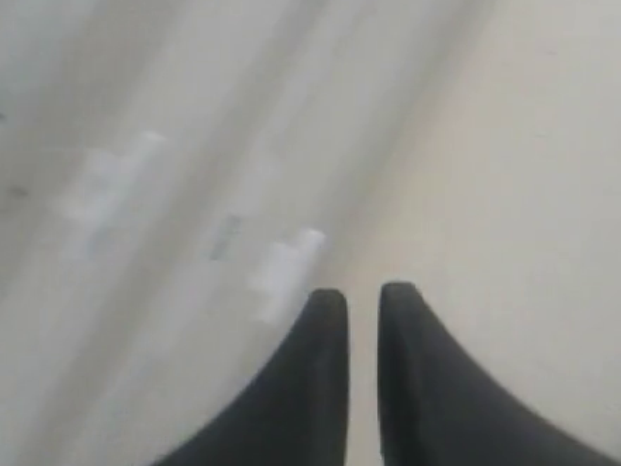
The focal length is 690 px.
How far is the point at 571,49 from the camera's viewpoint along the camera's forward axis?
0.22 meters

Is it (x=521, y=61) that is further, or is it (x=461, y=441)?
(x=521, y=61)

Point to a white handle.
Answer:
(283, 273)

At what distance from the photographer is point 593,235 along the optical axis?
200 millimetres

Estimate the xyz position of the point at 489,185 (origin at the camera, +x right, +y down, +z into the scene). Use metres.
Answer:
(0.057, -0.015, 0.219)

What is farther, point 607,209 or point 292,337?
point 607,209

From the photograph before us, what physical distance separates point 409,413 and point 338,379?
0.02m

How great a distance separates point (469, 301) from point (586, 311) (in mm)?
34

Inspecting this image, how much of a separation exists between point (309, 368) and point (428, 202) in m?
0.14

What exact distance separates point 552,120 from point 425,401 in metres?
0.16

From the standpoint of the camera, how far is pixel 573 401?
0.621 ft

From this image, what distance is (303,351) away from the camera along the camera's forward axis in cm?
9.6

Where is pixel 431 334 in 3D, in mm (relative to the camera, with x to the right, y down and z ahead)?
(17, 14, 97)

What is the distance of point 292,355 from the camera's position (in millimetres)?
95

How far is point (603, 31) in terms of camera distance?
0.22 metres

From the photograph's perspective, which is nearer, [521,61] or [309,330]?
[309,330]

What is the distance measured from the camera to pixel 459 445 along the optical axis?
68 millimetres

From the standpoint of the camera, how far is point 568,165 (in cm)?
21.0
